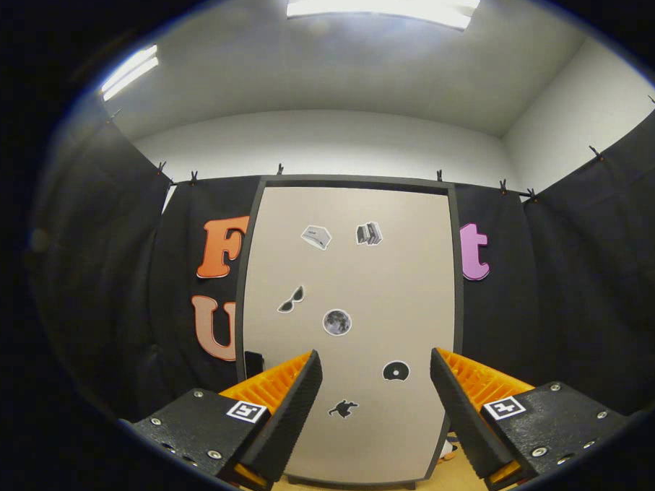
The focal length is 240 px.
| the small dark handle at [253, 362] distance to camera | 0.336m. |
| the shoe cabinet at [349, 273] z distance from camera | 0.371m. |
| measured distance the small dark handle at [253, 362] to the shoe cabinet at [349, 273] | 0.239m. |
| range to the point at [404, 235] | 0.384m. |
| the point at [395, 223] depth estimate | 0.393m. |
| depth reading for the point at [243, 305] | 0.375m. |
